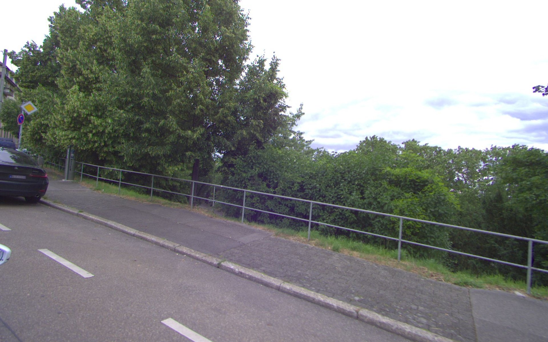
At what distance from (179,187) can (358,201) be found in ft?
41.3

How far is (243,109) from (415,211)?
6.45m

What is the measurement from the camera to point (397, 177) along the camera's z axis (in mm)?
7885

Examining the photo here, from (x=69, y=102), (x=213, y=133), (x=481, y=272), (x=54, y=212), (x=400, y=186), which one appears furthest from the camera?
(x=69, y=102)

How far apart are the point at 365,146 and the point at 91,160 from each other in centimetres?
4388

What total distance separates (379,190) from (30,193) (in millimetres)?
9571

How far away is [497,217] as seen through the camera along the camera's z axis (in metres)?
14.0

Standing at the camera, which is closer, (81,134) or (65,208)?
(65,208)

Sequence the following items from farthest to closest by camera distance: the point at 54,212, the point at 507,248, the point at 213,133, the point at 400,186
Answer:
1. the point at 507,248
2. the point at 213,133
3. the point at 400,186
4. the point at 54,212

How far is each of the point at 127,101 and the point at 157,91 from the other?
1124mm

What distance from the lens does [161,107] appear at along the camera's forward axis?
8.32 m

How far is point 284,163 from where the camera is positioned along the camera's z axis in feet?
28.4

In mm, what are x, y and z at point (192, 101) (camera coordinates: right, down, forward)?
(-2472, -2236, 8422)

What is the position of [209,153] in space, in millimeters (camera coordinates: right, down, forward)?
(-2176, -810, 9253)

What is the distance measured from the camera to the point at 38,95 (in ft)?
54.8

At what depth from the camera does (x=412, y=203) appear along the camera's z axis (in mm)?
7278

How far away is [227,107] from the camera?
8756 mm

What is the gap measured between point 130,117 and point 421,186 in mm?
8383

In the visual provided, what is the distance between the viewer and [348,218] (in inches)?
338

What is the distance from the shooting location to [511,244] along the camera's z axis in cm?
1381

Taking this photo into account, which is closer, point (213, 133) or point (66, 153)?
point (213, 133)

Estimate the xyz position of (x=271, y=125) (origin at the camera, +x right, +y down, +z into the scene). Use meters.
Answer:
(-0.13, -1.76, 9.72)

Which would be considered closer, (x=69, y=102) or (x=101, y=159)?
(x=101, y=159)
